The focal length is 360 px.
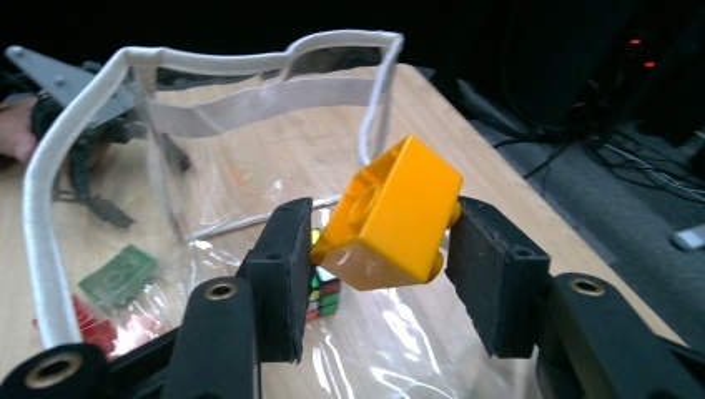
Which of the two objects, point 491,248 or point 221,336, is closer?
point 221,336

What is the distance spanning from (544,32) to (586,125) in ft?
1.630

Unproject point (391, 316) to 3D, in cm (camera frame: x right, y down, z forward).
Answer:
(3.7, 10.6, 33.1)

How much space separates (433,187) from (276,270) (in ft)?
0.131

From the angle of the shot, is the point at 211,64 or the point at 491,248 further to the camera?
the point at 211,64

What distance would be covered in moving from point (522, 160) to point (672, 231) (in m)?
0.605

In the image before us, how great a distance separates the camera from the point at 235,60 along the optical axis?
20.2 cm

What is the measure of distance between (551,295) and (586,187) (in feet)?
5.646

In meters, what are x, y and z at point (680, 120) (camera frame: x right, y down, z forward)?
(1.591, -0.387, 1.733)

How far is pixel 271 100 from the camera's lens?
27.1cm

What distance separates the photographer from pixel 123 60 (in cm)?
18.3

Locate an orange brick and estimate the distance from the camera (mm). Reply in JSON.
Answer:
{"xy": [391, 213], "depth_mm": 78}

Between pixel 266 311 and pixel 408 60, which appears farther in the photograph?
pixel 408 60

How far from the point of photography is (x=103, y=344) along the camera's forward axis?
0.871 ft

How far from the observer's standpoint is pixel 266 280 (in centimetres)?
6.9

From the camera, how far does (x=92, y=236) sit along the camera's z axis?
1.145 ft

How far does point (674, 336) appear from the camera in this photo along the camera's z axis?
352 millimetres

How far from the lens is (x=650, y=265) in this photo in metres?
1.265
